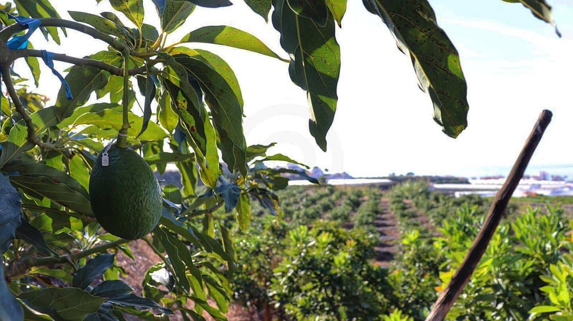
how long the fruit stem @ x=124, y=101 is? Round it. Answer: Estimated 0.11m.
gripper aperture needed for the green avocado @ x=125, y=194? Round it. Answer: Just about 0.08m.
